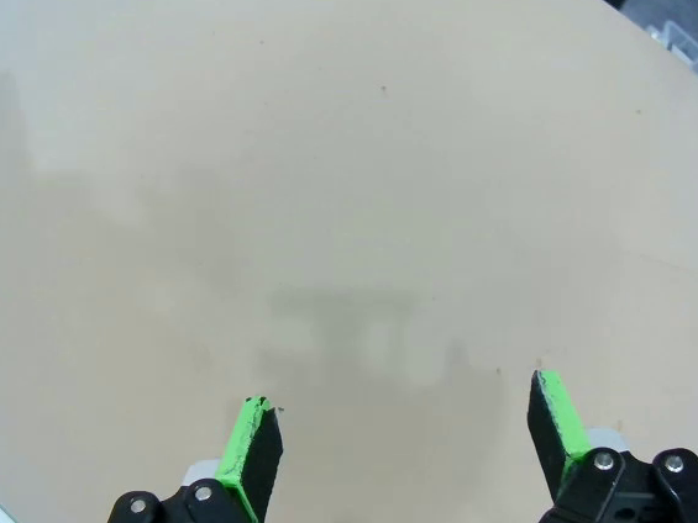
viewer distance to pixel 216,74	26.9 cm.
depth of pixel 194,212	25.3 cm.
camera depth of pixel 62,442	22.6 cm.
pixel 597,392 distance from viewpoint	24.3 cm.
